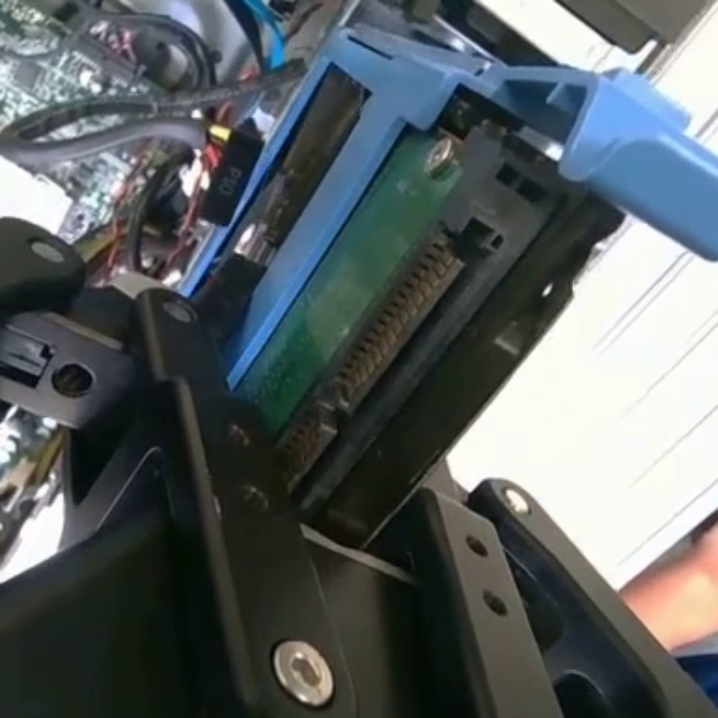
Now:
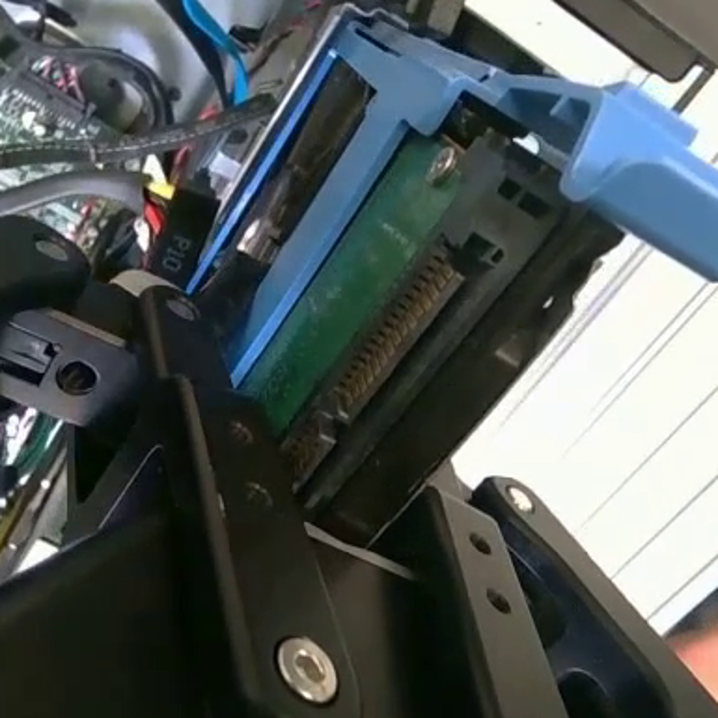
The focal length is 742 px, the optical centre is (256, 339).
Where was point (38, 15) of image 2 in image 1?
out of view
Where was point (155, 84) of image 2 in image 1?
[200, 47]
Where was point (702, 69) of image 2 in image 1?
[656, 43]
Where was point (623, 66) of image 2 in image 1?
[594, 41]
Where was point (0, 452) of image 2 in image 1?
hidden
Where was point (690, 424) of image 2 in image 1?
[678, 370]
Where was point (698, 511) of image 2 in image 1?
[684, 453]
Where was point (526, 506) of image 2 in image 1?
on the gripper
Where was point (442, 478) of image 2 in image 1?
on the gripper
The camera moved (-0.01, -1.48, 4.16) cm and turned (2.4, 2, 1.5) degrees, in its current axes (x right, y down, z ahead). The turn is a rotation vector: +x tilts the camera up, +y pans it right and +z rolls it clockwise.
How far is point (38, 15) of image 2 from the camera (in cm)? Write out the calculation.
Same point in image 1: out of view, so can't triangulate
Depth ≈ 30.6 cm
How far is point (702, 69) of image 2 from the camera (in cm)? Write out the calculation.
Same point in image 1: (656, 43)
Lens distortion: small
With the camera's turn undone = (656, 43) rotated by (-2.4, -2, -1.5) degrees = (610, 74)
Disparity in x = 610 - 702 = -92 px
Pixels from centre = 610 - 256 = 354 px
Depth = (focal length · move right - pixels from centre · move ahead) / disparity = (742 · (-0.01) - 354 · 4.16) / (-92) = (-7.42 - 1472.64) / (-92) = -1480.06 / (-92) = 16.1 cm
